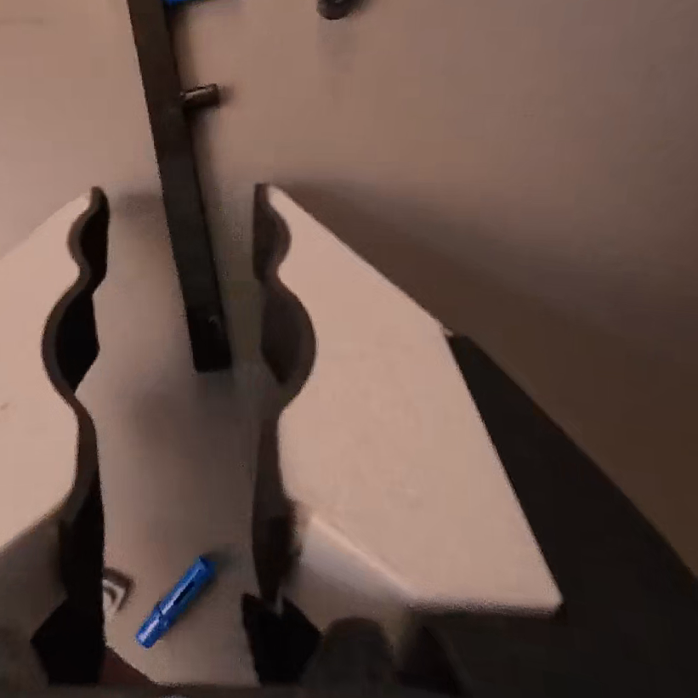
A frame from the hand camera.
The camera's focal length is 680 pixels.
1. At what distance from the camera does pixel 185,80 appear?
Looks like 14.5 cm.
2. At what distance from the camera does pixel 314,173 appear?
Looks like 15.1 cm.
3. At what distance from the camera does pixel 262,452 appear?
Looks like 7.9 cm.
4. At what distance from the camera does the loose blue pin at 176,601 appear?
Looks like 15.6 cm.
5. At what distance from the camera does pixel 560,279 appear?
Looks like 16.1 cm.
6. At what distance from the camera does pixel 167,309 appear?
Looks like 15.2 cm.
